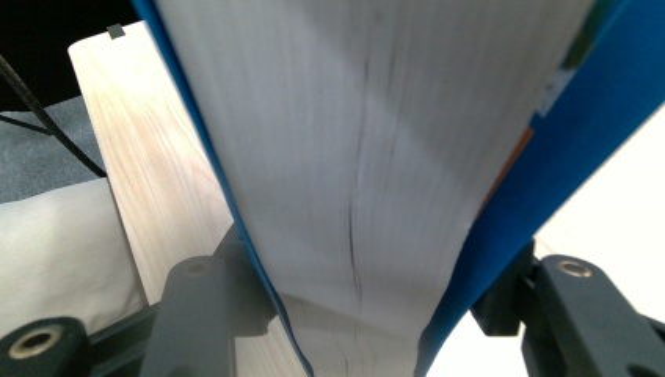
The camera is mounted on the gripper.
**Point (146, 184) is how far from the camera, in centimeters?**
31.2 centimeters

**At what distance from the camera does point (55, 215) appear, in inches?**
14.8 inches

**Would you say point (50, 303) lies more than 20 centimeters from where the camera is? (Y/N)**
Y

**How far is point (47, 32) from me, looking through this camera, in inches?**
41.1 inches

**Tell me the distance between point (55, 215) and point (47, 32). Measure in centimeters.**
101.5 centimeters

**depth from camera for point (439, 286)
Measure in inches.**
2.8 inches

